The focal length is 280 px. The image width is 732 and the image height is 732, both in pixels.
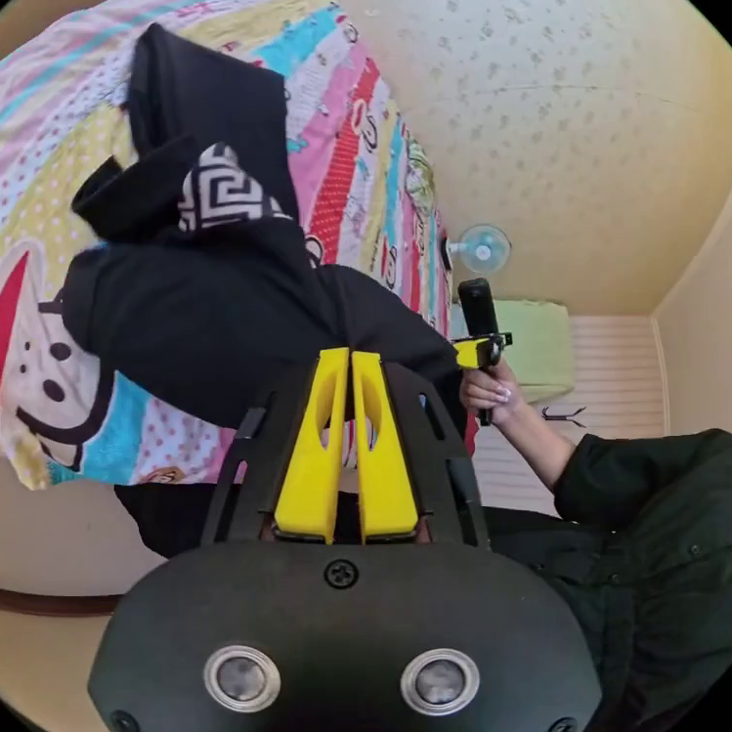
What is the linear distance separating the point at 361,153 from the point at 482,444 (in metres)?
2.490

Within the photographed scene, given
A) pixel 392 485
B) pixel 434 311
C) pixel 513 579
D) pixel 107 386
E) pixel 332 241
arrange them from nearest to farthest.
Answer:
pixel 513 579
pixel 392 485
pixel 107 386
pixel 332 241
pixel 434 311

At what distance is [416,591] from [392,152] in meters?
1.173

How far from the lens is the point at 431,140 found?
1065 millimetres

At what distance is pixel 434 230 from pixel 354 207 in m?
0.981

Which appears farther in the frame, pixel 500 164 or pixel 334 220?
pixel 500 164

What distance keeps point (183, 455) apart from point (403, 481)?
0.295m

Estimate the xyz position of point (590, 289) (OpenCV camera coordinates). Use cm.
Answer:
(202.9, -66.5, 195.0)

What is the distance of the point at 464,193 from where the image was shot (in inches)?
53.69

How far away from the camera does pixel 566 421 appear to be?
7.028 ft

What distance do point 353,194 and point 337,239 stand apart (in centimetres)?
16.3

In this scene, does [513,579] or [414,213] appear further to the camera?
[414,213]

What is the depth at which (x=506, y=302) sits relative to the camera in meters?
2.342

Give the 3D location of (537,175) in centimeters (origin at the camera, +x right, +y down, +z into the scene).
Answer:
(94.8, -102.6, 112.0)

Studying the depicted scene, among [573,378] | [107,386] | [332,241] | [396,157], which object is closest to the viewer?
[107,386]

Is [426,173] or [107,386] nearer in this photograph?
[107,386]

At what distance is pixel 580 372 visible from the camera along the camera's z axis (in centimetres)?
222.1

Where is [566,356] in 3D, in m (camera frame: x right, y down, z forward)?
(1.794, -0.077, 2.104)

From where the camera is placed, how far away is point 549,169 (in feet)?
3.478

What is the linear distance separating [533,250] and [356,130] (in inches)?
65.23

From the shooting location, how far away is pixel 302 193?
1.424ft

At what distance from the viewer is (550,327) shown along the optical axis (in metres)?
2.195

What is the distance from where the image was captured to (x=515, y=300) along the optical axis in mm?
2344
